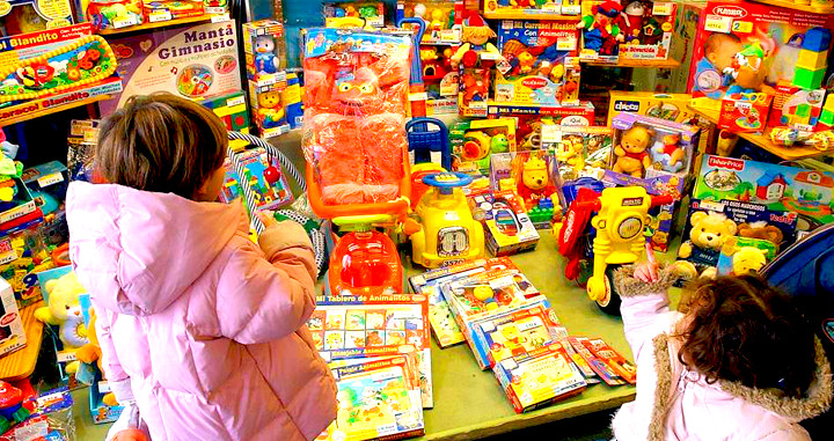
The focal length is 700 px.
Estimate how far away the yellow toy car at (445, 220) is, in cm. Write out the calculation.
Opposite edges: (443, 172), (443, 265)
Real size: about 37.9 cm
Size in the image = 265 - 172 = 93 px
Distance from the camera = focal length * real size / size in the image = 700 * 37.9 / 93 = 285.3 cm
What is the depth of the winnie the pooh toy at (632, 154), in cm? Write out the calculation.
Opposite edges: (634, 125), (634, 176)
Real size: about 22.2 cm
Size in the image = 176 - 125 = 51 px
Distance from the camera = focal length * real size / size in the image = 700 * 22.2 / 51 = 304.7 cm
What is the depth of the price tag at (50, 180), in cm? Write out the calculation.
Opposite edges: (38, 183), (63, 175)
Real size: about 9.1 cm
Size in the image = sqrt((63 - 38)^2 + (183 - 175)^2) = 26 px
Distance from the camera = focal length * real size / size in the image = 700 * 9.1 / 26 = 245.0 cm
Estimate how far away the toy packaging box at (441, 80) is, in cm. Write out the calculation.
Opposite edges: (439, 45), (442, 115)
Real size: about 35.2 cm
Size in the image = sqrt((442 - 439)^2 + (115 - 45)^2) = 70 px
Distance from the camera = focal length * real size / size in the image = 700 * 35.2 / 70 = 352.0 cm
